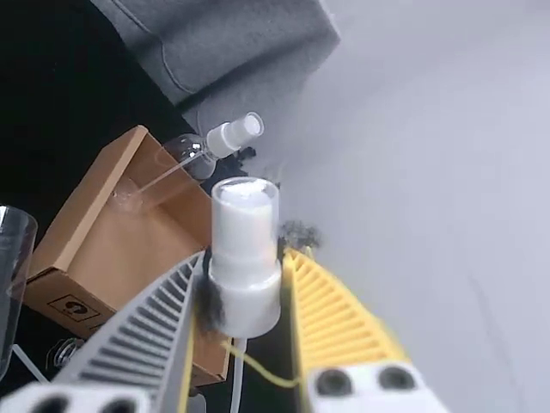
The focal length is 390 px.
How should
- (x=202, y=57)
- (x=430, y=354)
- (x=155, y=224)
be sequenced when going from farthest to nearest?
(x=430, y=354) > (x=202, y=57) > (x=155, y=224)

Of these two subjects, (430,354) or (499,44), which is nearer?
(430,354)

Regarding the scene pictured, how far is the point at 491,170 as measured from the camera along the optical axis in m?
0.889

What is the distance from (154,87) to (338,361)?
444mm

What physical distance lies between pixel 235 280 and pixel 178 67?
562 mm

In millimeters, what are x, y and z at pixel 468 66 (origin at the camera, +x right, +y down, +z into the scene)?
(529, -353, 1016)

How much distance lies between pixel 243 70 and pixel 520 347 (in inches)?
26.58

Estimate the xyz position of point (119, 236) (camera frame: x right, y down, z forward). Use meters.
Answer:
(-0.125, 0.029, 0.333)

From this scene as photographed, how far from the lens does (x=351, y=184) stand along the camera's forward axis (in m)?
1.156

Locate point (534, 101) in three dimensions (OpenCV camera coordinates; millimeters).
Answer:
(610, -231, 884)

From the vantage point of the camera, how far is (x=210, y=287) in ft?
0.390

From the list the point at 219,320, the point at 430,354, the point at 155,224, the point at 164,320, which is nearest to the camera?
the point at 164,320

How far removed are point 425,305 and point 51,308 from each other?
30.56 inches

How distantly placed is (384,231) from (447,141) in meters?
0.277

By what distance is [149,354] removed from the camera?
85 mm

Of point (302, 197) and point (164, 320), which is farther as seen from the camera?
point (302, 197)

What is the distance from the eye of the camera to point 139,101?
1.413 feet

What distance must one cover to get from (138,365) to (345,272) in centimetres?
99.3

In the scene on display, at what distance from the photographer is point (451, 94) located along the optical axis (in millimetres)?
1037

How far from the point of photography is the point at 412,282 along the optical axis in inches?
34.92

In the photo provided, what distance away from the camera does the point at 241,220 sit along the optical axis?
4.22 inches

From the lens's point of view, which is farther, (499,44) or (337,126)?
(337,126)

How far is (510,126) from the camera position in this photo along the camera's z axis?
0.900 metres
